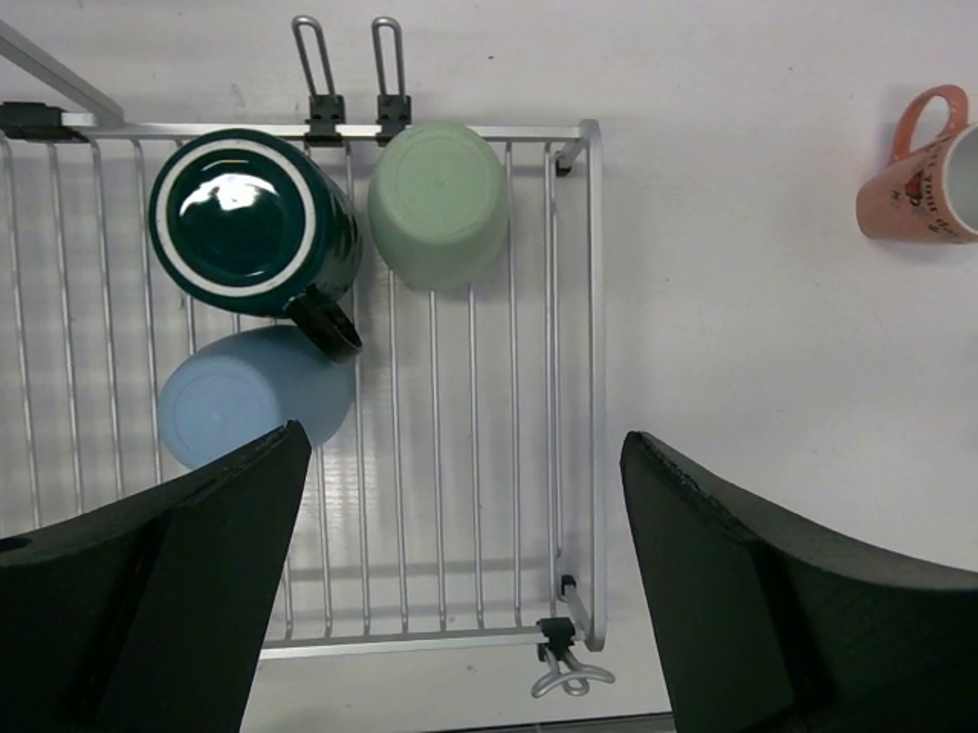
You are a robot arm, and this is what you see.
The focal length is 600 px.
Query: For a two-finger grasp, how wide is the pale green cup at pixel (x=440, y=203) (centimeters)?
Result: 6.1 cm
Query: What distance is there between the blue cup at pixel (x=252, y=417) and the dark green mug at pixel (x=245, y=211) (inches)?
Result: 3.6 in
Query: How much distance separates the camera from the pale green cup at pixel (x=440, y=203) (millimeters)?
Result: 250 mm
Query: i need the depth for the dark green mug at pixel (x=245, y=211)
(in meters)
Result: 0.263 m
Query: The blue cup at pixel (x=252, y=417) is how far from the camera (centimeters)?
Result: 24.9 cm
